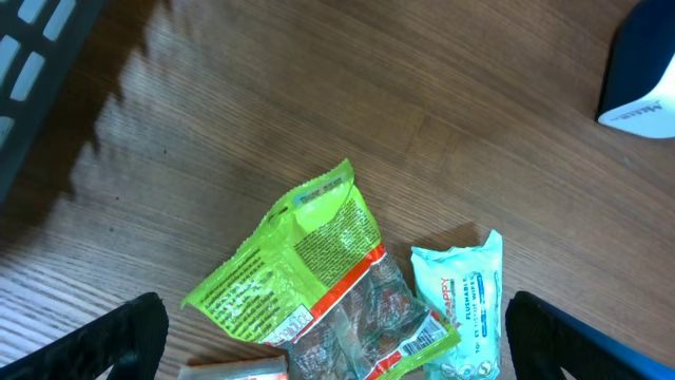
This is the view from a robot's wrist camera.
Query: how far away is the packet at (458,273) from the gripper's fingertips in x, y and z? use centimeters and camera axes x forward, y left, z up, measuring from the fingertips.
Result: [16.7, -9.3, -3.0]
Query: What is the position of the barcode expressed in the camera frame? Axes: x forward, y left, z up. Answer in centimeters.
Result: [25.6, -7.1, -10.7]
